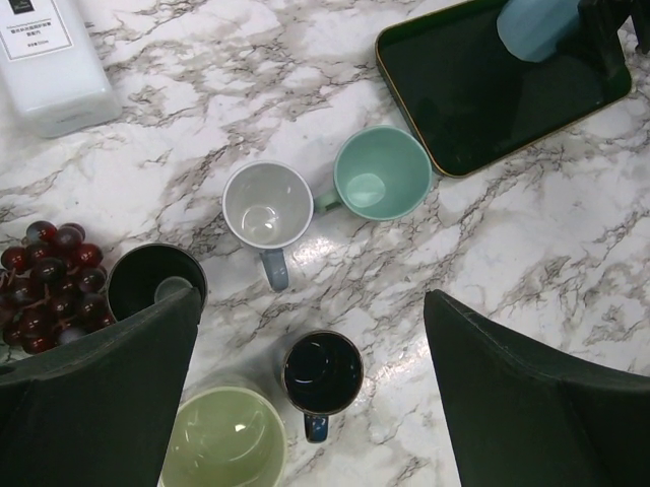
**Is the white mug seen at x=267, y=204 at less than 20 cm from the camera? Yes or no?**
No

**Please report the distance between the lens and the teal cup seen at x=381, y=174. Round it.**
41 cm

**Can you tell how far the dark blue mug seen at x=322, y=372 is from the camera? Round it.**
35 cm

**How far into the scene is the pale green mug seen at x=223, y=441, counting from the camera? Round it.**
34 cm

